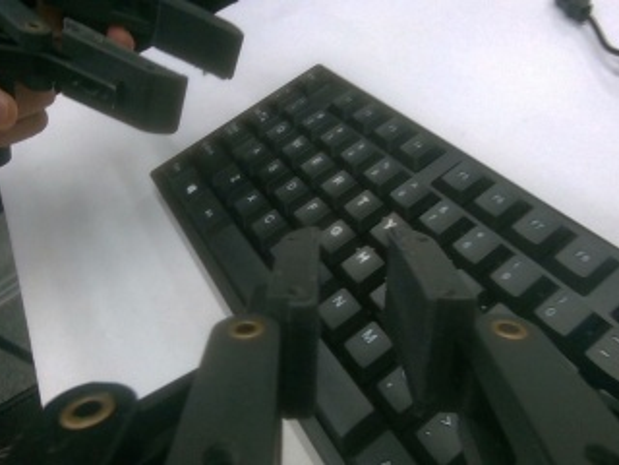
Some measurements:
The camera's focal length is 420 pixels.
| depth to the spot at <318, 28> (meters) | 0.337 |
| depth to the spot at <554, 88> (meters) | 0.234 |
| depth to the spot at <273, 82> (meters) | 0.305 |
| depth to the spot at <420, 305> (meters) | 0.077 |
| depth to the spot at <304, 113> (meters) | 0.240 |
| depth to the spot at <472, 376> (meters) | 0.071 |
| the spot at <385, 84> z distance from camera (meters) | 0.272 |
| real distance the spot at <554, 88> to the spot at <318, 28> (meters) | 0.186 |
